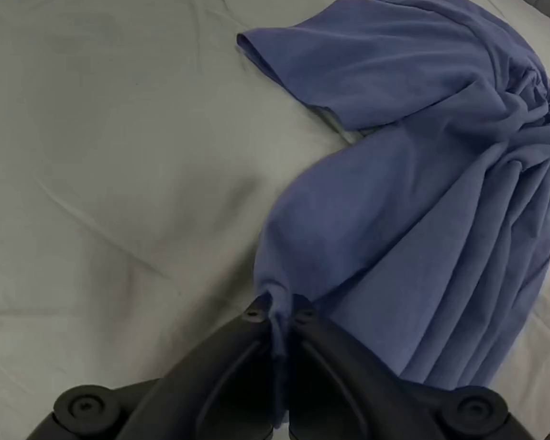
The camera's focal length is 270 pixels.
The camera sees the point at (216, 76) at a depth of 16.3 cm.
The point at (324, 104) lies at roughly 15.6 cm from the camera.
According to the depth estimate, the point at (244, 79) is 16.4 cm from the camera.
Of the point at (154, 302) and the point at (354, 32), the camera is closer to the point at (154, 302).
